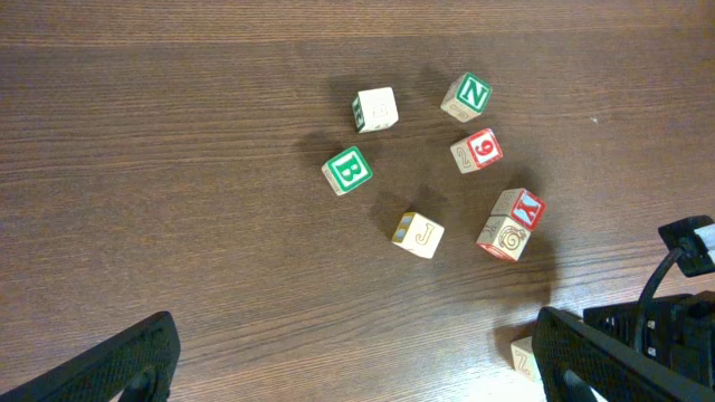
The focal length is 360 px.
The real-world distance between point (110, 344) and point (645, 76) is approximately 55.3 cm.
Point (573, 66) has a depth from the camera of 40.2 cm.
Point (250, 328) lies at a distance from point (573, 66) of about 43.2 cm.
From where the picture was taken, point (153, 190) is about 29.8 cm away.
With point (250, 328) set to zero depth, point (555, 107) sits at 8.5 cm.
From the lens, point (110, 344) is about 7.2 cm away.
